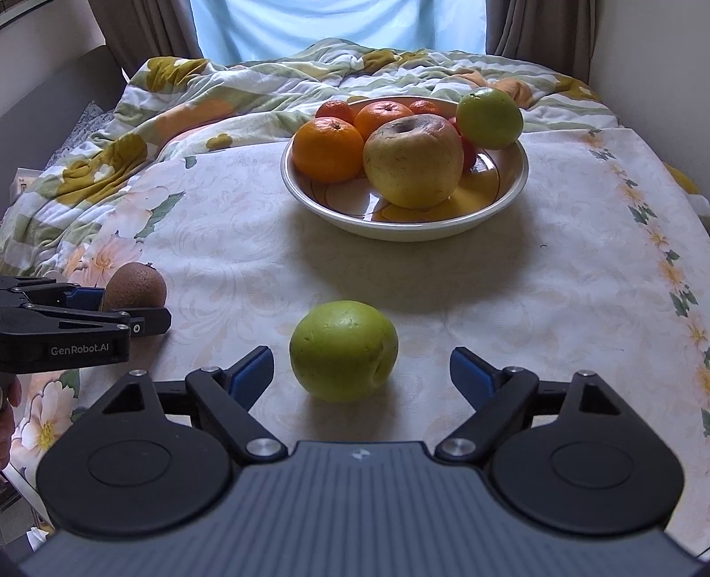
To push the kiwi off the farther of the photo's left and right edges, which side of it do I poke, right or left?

left

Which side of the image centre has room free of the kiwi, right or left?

right

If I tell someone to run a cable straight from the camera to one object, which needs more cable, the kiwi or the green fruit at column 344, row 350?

the kiwi

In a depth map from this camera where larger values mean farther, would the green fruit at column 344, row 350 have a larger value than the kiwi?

no

